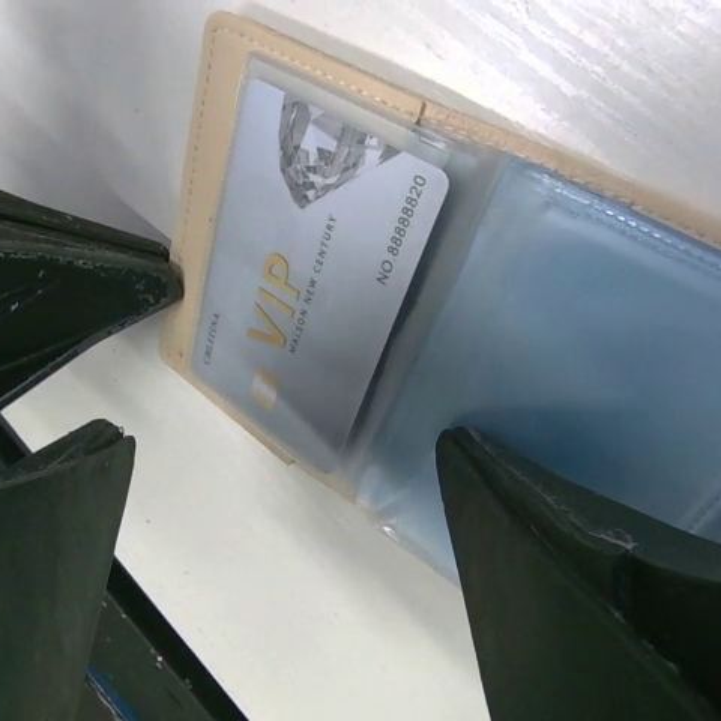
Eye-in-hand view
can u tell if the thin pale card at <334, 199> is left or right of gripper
right
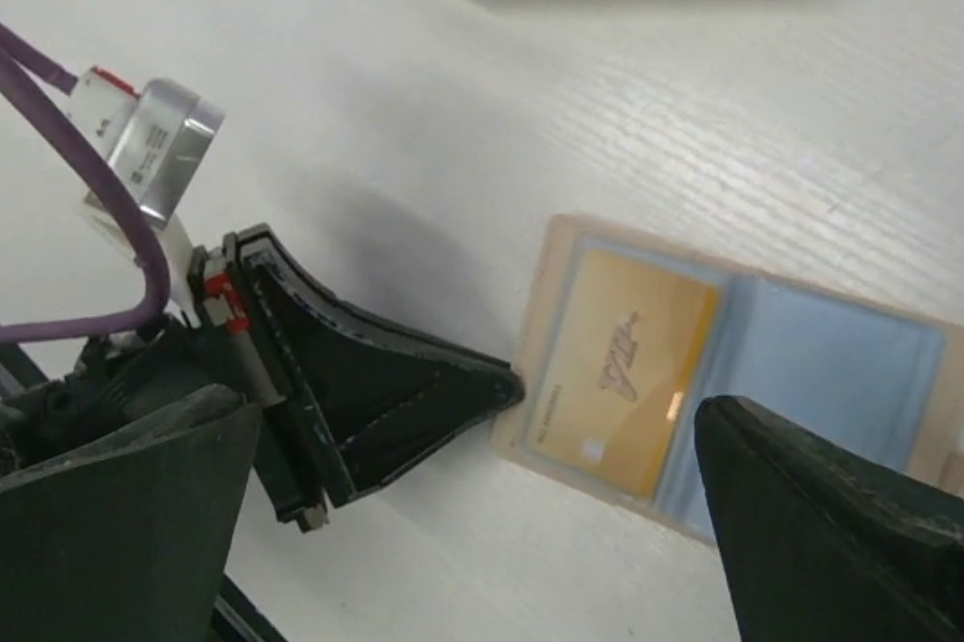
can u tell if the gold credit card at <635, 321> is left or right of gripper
right
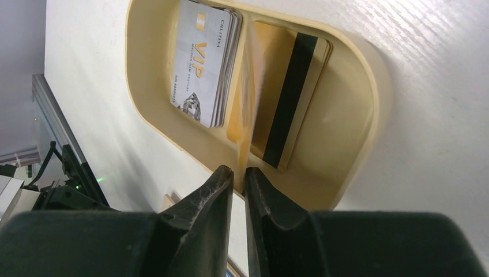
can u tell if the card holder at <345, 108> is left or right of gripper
right
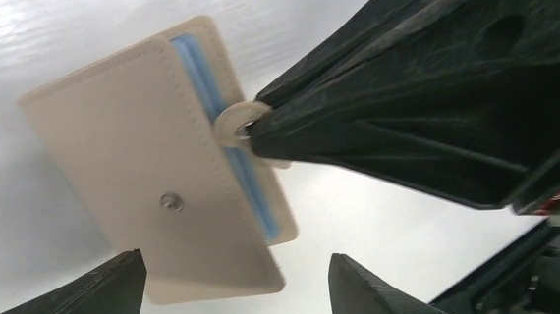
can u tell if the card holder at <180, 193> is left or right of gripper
left
